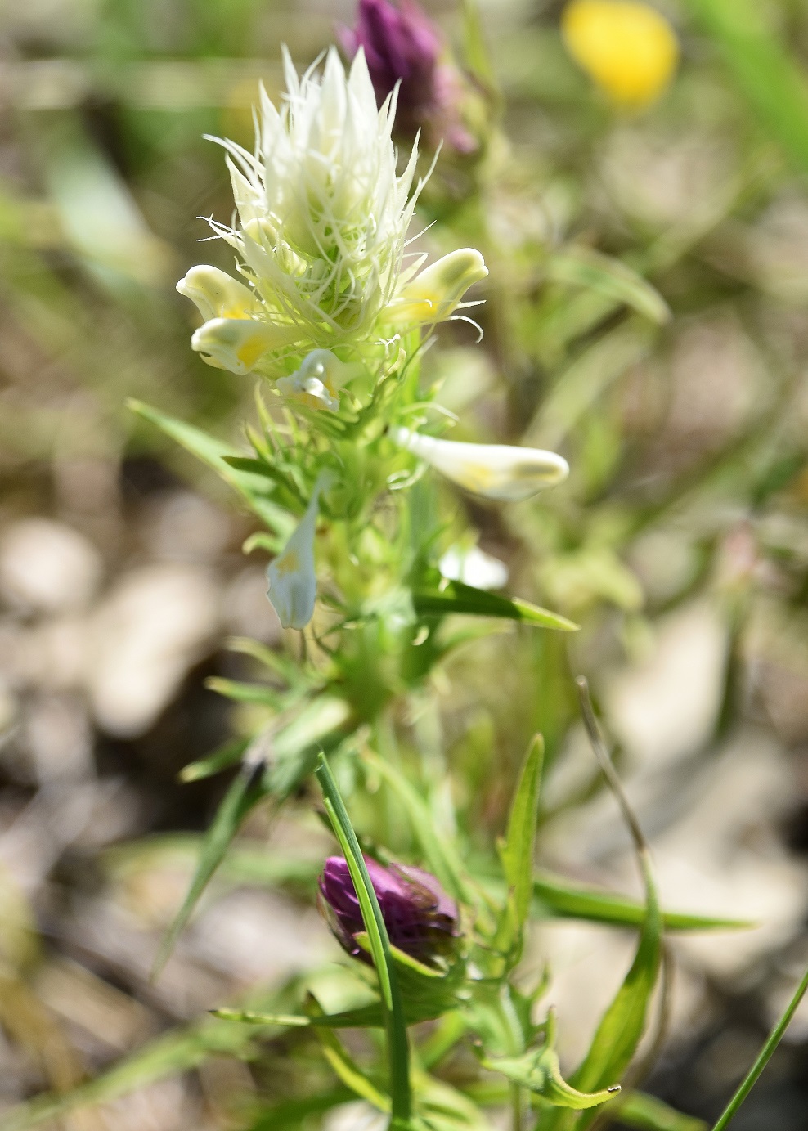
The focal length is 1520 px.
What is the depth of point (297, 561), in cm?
17.8
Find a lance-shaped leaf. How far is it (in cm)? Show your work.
Pixel: (262, 786)
Opposite edges: (153, 974), (332, 698)
Apparent span = sqrt((332 - 153)^2 + (974 - 698)^2) = 329 px
True span: about 4.3 cm
Depth = focal length * true span / apparent span = 1520 * 4.3 / 329 = 19.9 cm
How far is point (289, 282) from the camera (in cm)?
16.9
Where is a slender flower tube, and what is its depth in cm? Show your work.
Pixel: (488, 466)
Opposite edges: (392, 439), (563, 480)
Apparent span = sqrt((563 - 392)^2 + (480 - 439)^2) = 176 px
True span: about 2.2 cm
Depth = focal length * true span / apparent span = 1520 * 2.2 / 176 = 19.0 cm
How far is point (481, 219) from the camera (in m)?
0.259
